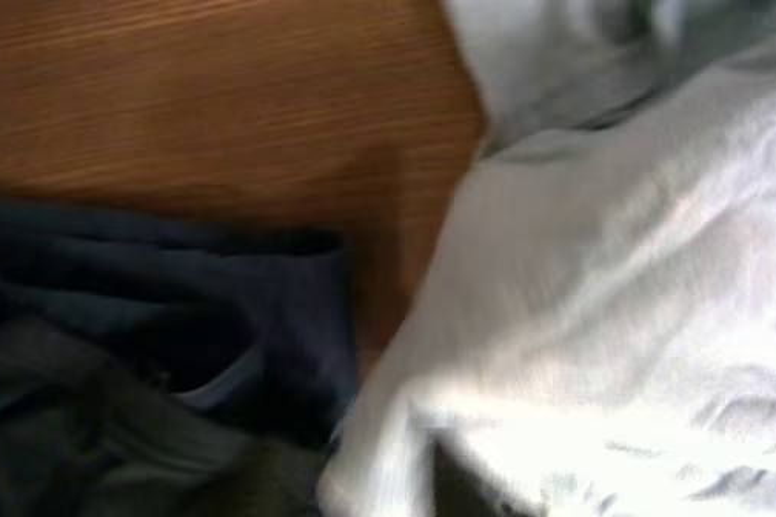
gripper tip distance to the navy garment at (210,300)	14.4 cm
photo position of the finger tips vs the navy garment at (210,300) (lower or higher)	lower
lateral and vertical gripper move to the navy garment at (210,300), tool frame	left: 6.5 cm / down: 3.5 cm
